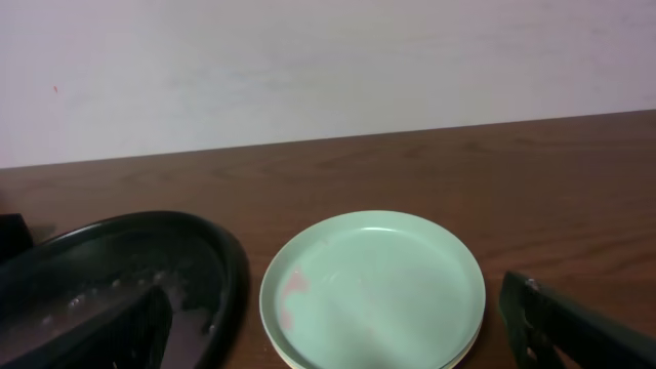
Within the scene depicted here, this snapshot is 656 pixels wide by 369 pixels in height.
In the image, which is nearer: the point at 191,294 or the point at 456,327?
the point at 456,327

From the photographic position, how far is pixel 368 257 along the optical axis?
1.106 feet

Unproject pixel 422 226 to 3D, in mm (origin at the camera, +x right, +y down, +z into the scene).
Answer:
(99, 43, 337)

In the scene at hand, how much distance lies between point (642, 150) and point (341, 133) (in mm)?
443

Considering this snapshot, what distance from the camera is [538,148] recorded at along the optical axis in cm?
48.8

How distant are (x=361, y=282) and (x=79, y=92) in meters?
0.711

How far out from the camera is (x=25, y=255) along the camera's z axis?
16.72 inches

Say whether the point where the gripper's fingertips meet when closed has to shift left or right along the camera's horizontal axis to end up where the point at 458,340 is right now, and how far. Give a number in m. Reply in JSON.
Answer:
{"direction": "right", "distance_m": 0.100}

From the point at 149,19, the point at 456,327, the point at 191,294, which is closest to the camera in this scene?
the point at 456,327

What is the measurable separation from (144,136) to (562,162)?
2.500 ft

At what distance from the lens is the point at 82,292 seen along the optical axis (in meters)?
0.371

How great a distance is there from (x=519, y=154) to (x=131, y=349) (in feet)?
1.731

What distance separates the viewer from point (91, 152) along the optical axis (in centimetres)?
75.9

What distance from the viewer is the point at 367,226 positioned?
0.363 m

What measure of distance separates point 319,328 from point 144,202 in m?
0.406

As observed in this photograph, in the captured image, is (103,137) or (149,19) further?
(103,137)

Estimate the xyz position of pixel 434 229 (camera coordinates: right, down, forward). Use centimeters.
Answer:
(10.8, 4.6, 32.9)

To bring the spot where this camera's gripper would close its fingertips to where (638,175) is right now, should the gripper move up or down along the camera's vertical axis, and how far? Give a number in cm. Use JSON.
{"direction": "up", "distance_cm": 4.4}

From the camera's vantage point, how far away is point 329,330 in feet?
0.906

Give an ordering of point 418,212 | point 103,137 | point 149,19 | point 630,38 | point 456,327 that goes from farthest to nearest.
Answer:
point 103,137 → point 149,19 → point 630,38 → point 418,212 → point 456,327

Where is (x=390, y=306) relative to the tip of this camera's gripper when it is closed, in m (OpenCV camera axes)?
(0.056, 0.072, 0.191)

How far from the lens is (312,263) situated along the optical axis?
1.119 ft

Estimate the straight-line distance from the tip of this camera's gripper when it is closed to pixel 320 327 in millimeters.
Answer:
205

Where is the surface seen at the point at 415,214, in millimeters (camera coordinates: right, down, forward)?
(109, 38, 401)

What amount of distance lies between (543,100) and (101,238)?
0.711m

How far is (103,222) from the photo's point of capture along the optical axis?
46.4 cm
